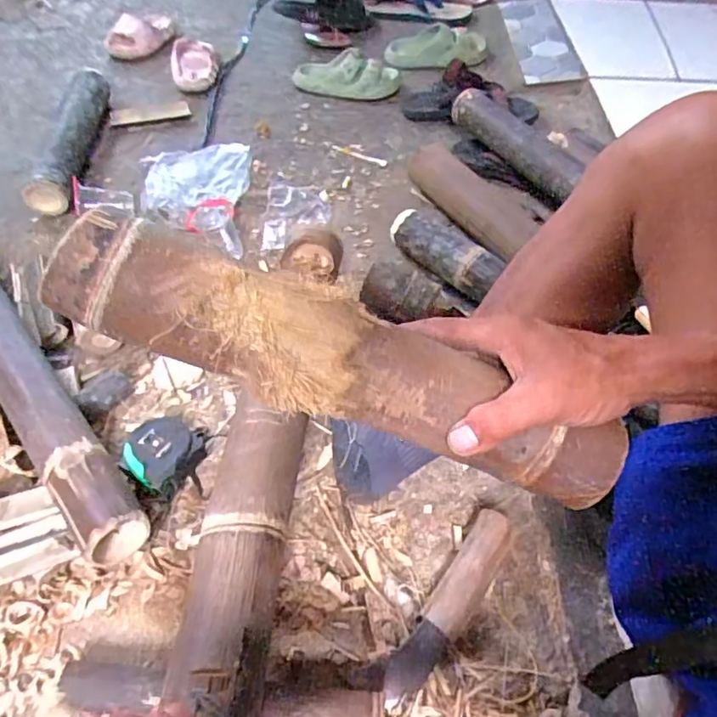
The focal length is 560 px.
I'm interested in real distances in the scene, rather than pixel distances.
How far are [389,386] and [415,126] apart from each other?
89.0 centimetres

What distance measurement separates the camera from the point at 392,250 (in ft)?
2.837

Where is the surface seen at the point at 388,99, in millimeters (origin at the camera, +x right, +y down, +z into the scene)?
(60, -518, 1114)

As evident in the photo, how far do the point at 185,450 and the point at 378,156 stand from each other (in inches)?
26.38

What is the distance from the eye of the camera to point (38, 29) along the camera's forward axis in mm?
1191

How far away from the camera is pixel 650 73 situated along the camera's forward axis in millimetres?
1108

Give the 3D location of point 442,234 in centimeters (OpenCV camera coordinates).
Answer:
(12.0, -17.7, 79.7)

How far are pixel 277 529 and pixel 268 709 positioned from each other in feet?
0.458

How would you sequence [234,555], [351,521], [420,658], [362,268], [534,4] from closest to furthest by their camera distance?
[234,555]
[420,658]
[351,521]
[362,268]
[534,4]

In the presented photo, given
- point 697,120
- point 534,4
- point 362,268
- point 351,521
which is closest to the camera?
point 697,120

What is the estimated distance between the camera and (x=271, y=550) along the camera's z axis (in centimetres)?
48.4

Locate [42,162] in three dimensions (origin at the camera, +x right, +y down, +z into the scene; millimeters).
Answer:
(-487, -302, 860)

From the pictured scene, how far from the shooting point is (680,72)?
1128 millimetres

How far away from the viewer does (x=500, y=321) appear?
13.94 inches

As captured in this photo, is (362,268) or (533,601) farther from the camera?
(362,268)

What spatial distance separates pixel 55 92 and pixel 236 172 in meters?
0.462

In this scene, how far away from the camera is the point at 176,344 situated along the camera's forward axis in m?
0.308

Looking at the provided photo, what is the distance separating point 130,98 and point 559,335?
1029 mm

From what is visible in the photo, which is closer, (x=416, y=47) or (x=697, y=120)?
(x=697, y=120)

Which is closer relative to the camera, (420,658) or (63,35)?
(420,658)

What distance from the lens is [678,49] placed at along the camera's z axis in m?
1.139

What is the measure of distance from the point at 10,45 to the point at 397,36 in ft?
2.612

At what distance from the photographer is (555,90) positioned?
3.669ft
